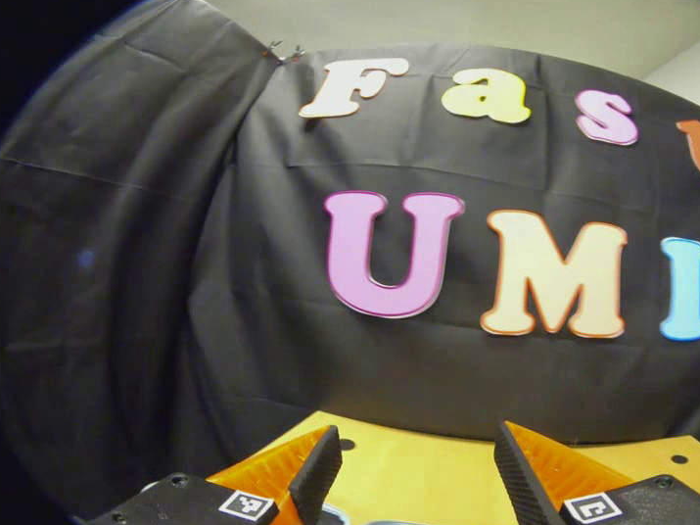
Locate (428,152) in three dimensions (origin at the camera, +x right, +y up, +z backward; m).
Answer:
(0.177, 0.313, -0.714)

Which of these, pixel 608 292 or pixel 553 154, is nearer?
pixel 608 292

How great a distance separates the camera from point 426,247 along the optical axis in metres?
0.65

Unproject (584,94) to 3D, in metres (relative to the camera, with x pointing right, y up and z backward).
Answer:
(0.619, 0.597, -0.593)

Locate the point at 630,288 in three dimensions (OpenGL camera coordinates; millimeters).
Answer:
(595, -45, -471)

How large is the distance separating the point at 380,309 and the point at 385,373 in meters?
0.17

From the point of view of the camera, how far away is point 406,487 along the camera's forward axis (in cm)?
42.1

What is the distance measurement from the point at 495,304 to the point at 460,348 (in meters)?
0.13

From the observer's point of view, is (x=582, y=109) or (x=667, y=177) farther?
(x=582, y=109)

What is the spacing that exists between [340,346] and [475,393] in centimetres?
33.8

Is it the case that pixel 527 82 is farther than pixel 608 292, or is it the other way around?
pixel 527 82

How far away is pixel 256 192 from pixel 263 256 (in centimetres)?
21.1

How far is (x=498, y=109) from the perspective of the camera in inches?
26.76

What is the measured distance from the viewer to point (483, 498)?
0.36 metres

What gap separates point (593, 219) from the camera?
0.53 meters

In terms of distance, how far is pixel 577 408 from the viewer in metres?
0.49

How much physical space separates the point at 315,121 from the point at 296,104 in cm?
14.7

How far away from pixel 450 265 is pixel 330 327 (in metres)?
0.32

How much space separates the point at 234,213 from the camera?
877 mm

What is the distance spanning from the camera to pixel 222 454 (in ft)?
2.53

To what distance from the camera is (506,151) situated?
25.25 inches
